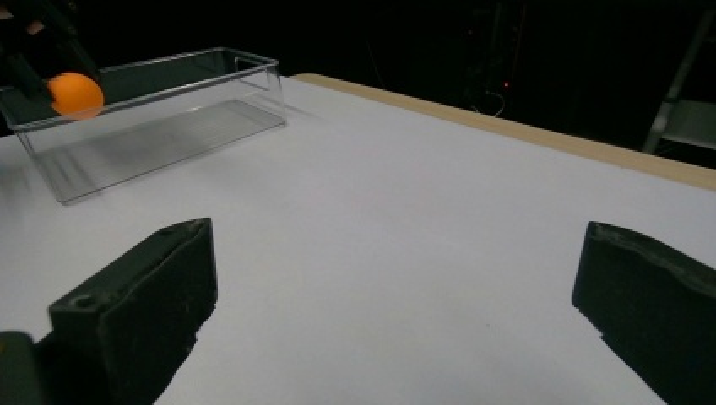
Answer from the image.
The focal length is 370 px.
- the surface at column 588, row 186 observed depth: 32 cm.
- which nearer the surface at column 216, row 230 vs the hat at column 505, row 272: Not found.
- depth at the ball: 31 cm.
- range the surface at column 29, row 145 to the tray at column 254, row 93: 22 cm.
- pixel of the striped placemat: Not found.
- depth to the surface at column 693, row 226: 26 cm.
